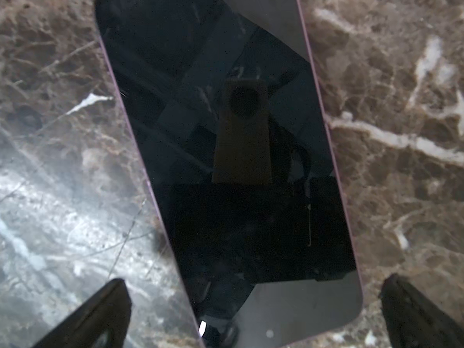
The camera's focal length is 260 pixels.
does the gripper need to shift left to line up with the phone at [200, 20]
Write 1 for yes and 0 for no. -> 1
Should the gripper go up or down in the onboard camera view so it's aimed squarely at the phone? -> Up.
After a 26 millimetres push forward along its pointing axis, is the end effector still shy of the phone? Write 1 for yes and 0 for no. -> 1
